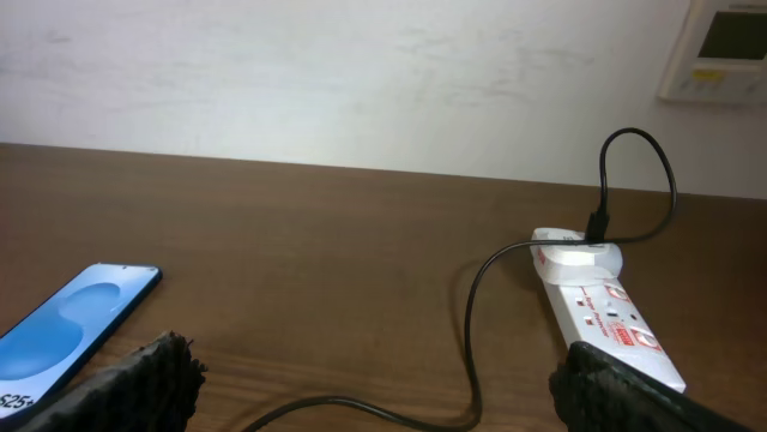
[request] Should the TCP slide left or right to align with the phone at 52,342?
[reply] Left, I think.
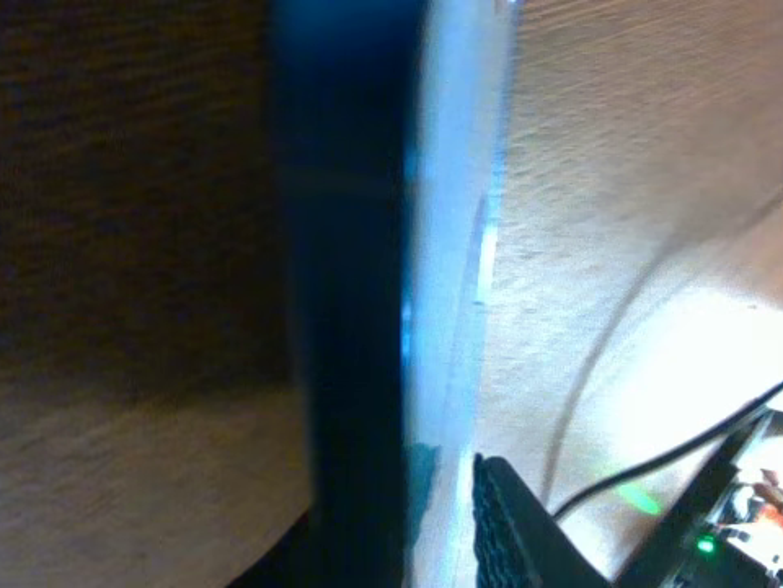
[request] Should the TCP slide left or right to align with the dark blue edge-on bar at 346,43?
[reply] Left, I think.
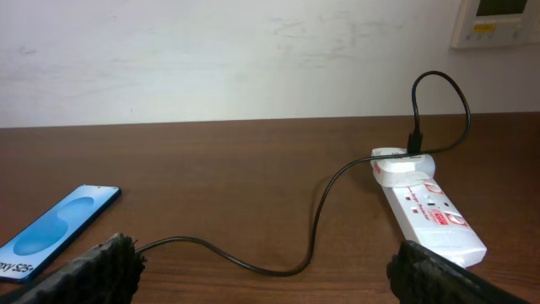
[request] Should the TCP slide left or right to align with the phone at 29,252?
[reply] Left, I think.
